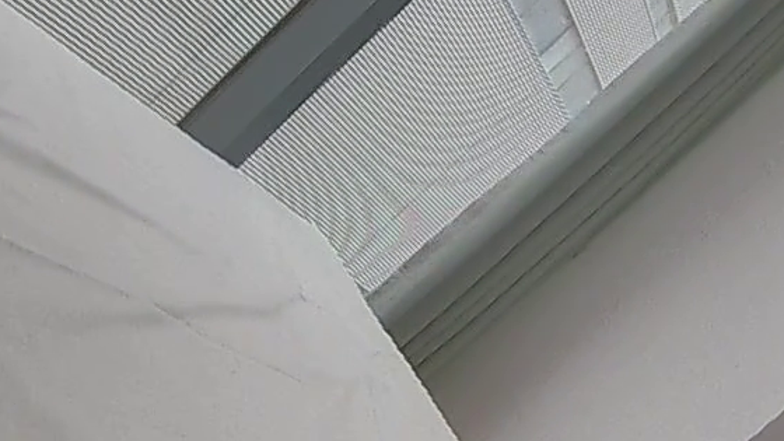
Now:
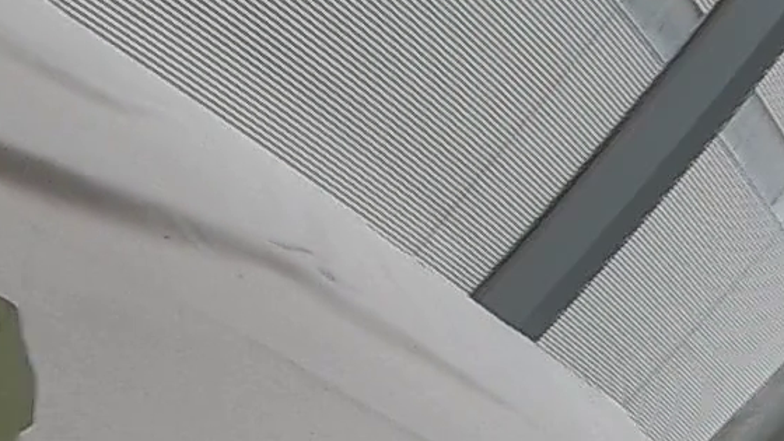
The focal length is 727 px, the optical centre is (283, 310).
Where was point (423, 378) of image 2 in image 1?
[55, 199]
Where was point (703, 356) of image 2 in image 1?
[404, 191]
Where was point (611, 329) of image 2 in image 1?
[314, 160]
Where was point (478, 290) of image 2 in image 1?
[189, 115]
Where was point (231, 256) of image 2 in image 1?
out of view
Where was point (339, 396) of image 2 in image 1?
out of view
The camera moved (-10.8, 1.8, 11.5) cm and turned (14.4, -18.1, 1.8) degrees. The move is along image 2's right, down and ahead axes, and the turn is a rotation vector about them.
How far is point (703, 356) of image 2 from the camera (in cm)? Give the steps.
Match in image 1: (404, 191)
Lens distortion: too large to triangulate
Estimated depth ≈ 153.7 cm
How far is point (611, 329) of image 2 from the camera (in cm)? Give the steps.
Match in image 1: (314, 160)
Lens distortion: too large to triangulate
Estimated depth ≈ 144.4 cm
